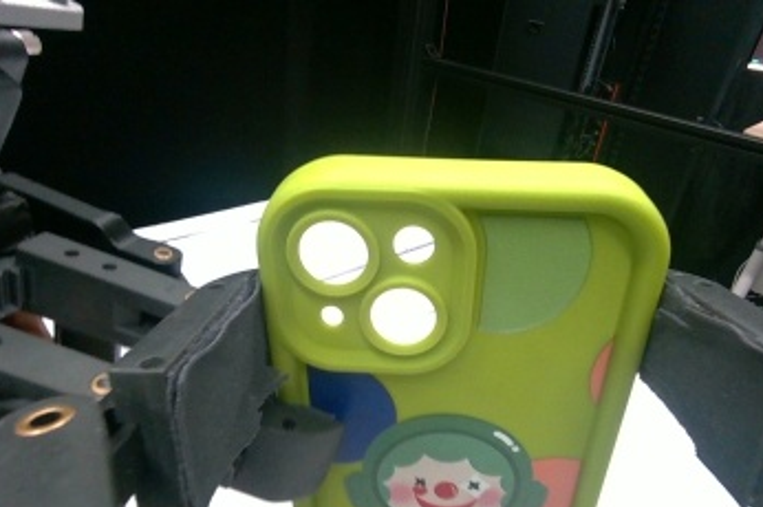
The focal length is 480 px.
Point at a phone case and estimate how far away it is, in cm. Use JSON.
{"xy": [461, 274], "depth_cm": 8.2}
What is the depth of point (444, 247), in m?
0.082
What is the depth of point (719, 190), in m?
1.462
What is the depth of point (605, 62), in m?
1.706
